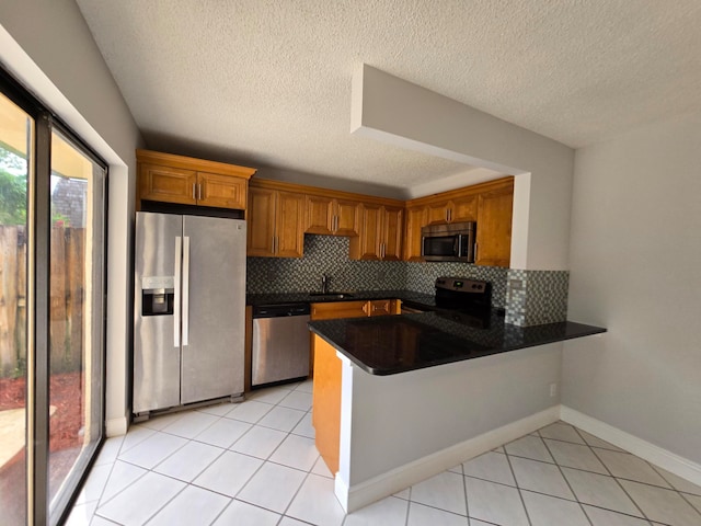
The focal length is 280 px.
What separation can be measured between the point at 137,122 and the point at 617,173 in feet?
12.8

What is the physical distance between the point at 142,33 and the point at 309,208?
7.30 feet

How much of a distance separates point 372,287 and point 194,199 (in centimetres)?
263

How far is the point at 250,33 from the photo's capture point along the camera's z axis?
1.30 metres

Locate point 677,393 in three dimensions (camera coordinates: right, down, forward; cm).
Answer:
(226, 90, 192)

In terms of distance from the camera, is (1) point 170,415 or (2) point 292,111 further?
(1) point 170,415

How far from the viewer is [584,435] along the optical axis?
229 cm

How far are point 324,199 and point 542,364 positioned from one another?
2.84m

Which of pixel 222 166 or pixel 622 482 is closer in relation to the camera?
pixel 622 482

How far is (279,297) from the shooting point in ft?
10.9

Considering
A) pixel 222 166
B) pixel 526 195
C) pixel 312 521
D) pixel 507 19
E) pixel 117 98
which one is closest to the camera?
pixel 507 19

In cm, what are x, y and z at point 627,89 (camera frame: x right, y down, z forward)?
(162, -102, 163)

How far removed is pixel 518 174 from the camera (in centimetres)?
229

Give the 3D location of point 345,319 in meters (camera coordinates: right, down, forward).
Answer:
(-0.04, 0.45, 2.21)

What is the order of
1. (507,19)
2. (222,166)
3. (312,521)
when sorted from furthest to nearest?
(222,166) > (312,521) > (507,19)

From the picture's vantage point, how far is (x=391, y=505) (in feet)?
5.20

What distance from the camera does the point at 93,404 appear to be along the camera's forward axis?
1.95 metres

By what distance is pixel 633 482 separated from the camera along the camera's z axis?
1.80 meters

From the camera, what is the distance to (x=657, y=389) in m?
2.01

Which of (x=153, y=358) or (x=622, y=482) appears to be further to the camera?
(x=153, y=358)

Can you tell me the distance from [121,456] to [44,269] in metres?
1.47

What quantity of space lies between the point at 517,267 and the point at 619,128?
1.26 metres

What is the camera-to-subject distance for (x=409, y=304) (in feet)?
11.5
